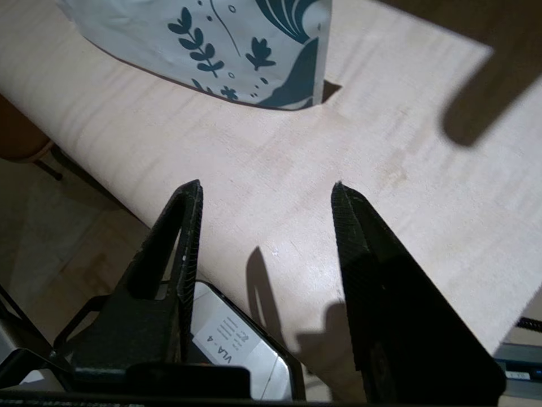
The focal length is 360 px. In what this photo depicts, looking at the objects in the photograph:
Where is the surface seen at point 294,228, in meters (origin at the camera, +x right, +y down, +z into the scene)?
(0.013, 0.014, 0.212)

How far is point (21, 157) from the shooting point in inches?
25.85

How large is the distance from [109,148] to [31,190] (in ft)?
4.04

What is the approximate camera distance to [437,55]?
227mm

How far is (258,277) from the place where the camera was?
0.689ft

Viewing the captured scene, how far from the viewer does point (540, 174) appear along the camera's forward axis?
7.83 inches

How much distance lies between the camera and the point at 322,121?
22.8cm

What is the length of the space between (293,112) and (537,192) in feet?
0.45

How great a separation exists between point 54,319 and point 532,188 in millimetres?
1265

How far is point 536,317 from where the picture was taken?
0.84 meters

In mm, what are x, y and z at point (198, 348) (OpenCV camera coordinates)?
(-139, 274, 681)

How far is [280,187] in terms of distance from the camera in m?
0.22

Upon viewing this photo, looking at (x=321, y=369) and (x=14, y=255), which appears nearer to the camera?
(x=321, y=369)

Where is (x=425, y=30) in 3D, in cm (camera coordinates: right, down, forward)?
(9.4, -10.7, 23.4)

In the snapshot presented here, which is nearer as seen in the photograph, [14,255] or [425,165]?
[425,165]

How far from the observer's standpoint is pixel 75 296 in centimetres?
109.1

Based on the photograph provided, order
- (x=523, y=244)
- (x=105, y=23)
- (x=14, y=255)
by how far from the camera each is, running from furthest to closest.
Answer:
1. (x=14, y=255)
2. (x=105, y=23)
3. (x=523, y=244)

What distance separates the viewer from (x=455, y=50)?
0.23 m

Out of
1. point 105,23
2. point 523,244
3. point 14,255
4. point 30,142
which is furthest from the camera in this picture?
point 14,255

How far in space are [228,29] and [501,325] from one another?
200 mm

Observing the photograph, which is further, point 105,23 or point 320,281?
point 105,23

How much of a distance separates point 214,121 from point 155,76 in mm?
63

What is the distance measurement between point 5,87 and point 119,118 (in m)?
0.14
